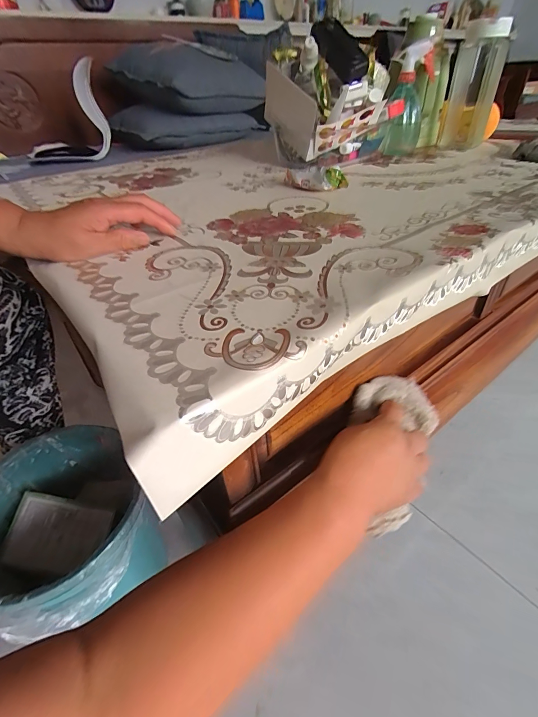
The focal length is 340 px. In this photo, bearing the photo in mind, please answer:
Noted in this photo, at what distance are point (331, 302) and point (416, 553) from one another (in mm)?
546

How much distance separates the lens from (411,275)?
0.926 feet

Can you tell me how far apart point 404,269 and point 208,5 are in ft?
7.039

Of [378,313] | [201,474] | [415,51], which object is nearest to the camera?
[201,474]

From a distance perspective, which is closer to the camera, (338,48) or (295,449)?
(295,449)

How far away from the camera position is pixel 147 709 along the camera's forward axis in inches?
7.21

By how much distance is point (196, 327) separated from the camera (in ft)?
0.820

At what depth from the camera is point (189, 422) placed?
189 mm

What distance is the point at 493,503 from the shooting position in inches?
25.40

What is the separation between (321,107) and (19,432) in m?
0.699

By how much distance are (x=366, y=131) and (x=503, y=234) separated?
1.317 ft

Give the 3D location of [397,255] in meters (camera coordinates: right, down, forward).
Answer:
(0.122, -0.099, 0.323)

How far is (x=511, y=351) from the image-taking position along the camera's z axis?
0.578 metres

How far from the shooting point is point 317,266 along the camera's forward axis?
31.8 centimetres

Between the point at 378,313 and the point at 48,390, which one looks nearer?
the point at 378,313

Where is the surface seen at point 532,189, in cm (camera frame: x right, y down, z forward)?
(37.2, -23.8, 47.5)

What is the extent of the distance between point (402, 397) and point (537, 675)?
0.452m

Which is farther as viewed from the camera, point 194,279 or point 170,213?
point 170,213

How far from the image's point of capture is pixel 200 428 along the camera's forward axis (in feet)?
0.637

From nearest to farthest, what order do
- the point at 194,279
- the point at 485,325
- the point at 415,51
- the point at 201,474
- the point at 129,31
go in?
the point at 201,474 < the point at 194,279 < the point at 485,325 < the point at 415,51 < the point at 129,31

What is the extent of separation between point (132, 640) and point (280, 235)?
36.7 centimetres

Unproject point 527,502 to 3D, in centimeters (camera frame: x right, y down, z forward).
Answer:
(48.0, 26.6, 63.8)

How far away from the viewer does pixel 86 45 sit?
1.331 metres
